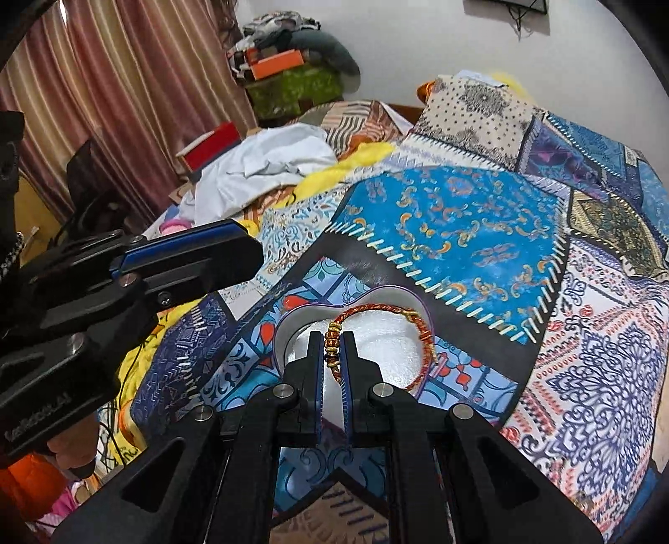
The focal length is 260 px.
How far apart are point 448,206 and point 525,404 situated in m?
0.19

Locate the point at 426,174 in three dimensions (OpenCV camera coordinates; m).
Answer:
(0.108, -0.110, 0.248)

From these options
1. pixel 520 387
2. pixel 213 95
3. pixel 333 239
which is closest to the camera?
pixel 520 387

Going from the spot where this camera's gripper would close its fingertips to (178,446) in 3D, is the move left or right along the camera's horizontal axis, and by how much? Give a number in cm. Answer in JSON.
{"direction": "left", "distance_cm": 4.2}

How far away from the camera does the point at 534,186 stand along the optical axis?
0.26m

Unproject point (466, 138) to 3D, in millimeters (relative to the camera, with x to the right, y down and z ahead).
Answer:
(262, -259, 381)

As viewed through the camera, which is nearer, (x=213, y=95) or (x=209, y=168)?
(x=209, y=168)

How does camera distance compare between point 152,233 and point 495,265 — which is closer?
point 495,265

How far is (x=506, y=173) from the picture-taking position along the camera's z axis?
0.27 meters

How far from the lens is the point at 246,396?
0.543 ft

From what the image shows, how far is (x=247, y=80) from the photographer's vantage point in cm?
116.9

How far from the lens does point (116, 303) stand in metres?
0.05

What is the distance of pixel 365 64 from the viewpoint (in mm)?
1154

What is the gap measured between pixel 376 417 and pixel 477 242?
7.54 inches

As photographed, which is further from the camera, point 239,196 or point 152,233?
point 152,233

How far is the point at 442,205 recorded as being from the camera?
0.751 ft

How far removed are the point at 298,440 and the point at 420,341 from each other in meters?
0.10

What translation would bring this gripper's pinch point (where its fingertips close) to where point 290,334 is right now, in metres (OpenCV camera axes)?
(-0.025, 0.002, 0.040)

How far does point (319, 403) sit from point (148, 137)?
1.74 metres

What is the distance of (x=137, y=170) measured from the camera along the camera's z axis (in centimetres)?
116.5

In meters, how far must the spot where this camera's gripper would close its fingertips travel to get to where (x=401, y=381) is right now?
0.05

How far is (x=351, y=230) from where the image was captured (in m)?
0.23

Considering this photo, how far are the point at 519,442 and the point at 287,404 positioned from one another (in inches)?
4.86

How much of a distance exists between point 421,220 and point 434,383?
0.14m

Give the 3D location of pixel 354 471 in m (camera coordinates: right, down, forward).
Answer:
(0.018, 0.120, 0.125)

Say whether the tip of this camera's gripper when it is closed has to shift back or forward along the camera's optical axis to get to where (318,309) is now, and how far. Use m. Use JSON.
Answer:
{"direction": "forward", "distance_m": 0.044}

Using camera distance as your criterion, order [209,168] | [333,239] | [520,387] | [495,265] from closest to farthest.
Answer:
[520,387] → [495,265] → [333,239] → [209,168]
